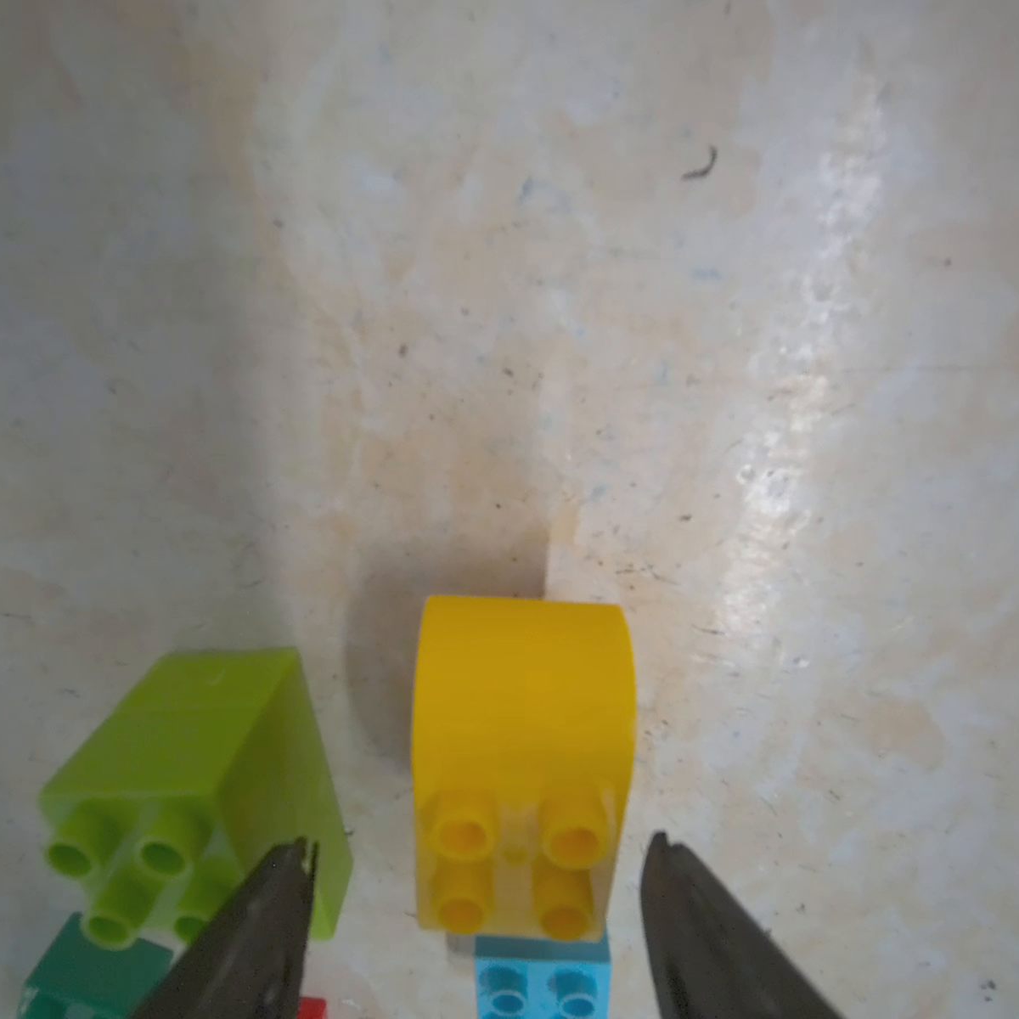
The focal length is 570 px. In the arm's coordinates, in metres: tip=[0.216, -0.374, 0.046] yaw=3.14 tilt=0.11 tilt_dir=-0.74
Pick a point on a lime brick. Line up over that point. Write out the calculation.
Lime brick: pixel (193, 775)
Spot straight below the gripper: (464, 863)
Gap right in the picture ≈ -0.044 m
Gap up in the picture ≈ 0.016 m
Picture right, in the arm's axes = (cos(yaw), sin(yaw)) = (cos(3.14), sin(3.14)) = (-1.000, 0.002)
Picture up, in the arm's axes = (-sin(yaw), cos(yaw)) = (-0.002, -1.000)
Move = gap right · picture right + gap up · picture up = -0.044 · (-1.000, 0.002) + 0.016 · (-0.002, -1.000) = (0.044, -0.016) m
Target = tip + move = (0.216, -0.374) + (0.044, -0.016) = (0.260, -0.390) m
Length of the move = √(0.044² + (-0.016)²) = 0.047 m
Lined up already (within 0.02 m)? 0.047 ≥ 0.02, so no
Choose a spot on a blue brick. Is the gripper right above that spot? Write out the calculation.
Blue brick: pixel (540, 984)
Spot straight below the gripper: (464, 863)
Gap right in the picture ≈ 0.015 m
Gap up in the picture ≈ -0.056 m
Picture right, in the arm's axes = (cos(yaw), sin(yaw)) = (cos(3.14), sin(3.14)) = (-1.000, 0.002)
Picture up, in the arm's axes = (-sin(yaw), cos(yaw)) = (-0.002, -1.000)
Move = gap right · picture right + gap up · picture up = 0.015 · (-1.000, 0.002) + (-0.056) · (-0.002, -1.000) = (-0.015, 0.056) m
Target = tip + move = (0.216, -0.374) + (-0.015, 0.056) = (0.201, -0.318) m
Length of the move = √((-0.015)² + 0.056²) = 0.058 m
Lined up (within 0.02 m)? 0.058 ≥ 0.02, so no
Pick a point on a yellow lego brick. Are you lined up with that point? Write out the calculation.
Yellow lego brick: pixel (518, 759)
Spot straight below the gripper: (464, 863)
Gap right in the picture ≈ 0.008 m
Gap up in the picture ≈ 0.026 m
Picture right, in the arm's axes = (cos(yaw), sin(yaw)) = (cos(3.14), sin(3.14)) = (-1.000, 0.002)
Picture up, in the arm's axes = (-sin(yaw), cos(yaw)) = (-0.002, -1.000)
Move = gap right · picture right + gap up · picture up = 0.008 · (-1.000, 0.002) + 0.026 · (-0.002, -1.000) = (-0.008, -0.026) m
Target = tip + move = (0.216, -0.374) + (-0.008, -0.026) = (0.208, -0.400) m
Length of the move = √((-0.008)² + (-0.026)²) = 0.027 m
Lined up (within 0.02 m)? 0.027 ≥ 0.02, so no
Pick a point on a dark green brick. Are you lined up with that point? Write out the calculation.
Dark green brick: pixel (87, 976)
Spot straight below the gripper: (464, 863)
Gap right in the picture ≈ -0.107 m
Gap up in the picture ≈ -0.078 m
Picture right, in the arm's axes = (cos(yaw), sin(yaw)) = (cos(3.14), sin(3.14)) = (-1.000, 0.002)
Picture up, in the arm's axes = (-sin(yaw), cos(yaw)) = (-0.002, -1.000)
Move = gap right · picture right + gap up · picture up = -0.107 · (-1.000, 0.002) + (-0.078) · (-0.002, -1.000) = (0.107, 0.078) m
Target = tip + move = (0.216, -0.374) + (0.107, 0.078) = (0.323, -0.296) m
Length of the move = √(0.107² + 0.078²) = 0.132 m
Lined up (within 0.02 m)? 0.132 ≥ 0.02, so no
